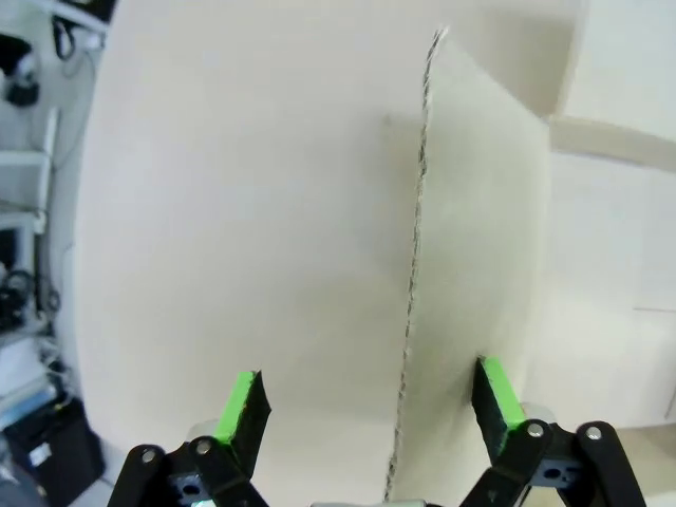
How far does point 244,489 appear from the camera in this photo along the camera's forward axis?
0.253ft

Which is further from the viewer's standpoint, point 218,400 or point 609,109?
point 218,400

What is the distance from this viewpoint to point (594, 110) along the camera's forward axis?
249mm

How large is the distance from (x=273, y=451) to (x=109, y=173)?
1.098 ft

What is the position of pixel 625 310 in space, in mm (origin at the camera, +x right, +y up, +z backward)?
(250, -44, -265)

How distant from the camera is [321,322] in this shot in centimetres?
32.2

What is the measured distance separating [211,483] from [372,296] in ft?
0.784

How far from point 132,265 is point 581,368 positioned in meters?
0.440

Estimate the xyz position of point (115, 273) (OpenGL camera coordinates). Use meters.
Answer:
(-0.236, -0.015, -0.361)

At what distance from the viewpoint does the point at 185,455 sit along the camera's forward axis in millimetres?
95

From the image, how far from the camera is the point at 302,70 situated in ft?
0.960

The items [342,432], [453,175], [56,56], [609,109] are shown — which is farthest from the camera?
[56,56]

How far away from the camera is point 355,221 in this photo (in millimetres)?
303

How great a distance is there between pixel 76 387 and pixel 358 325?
1.831 meters

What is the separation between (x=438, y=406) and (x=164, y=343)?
31.4 cm

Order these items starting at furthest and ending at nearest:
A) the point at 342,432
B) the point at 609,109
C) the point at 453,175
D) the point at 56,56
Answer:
the point at 56,56, the point at 342,432, the point at 609,109, the point at 453,175

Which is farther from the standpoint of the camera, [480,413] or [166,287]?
[166,287]

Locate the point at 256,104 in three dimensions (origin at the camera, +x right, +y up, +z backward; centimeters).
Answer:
(-7.0, 13.3, -30.5)

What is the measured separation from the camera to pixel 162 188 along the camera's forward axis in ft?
1.097

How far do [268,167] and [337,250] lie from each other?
90 mm

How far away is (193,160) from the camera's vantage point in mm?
323

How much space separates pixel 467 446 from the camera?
152mm

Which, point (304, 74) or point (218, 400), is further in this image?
point (218, 400)
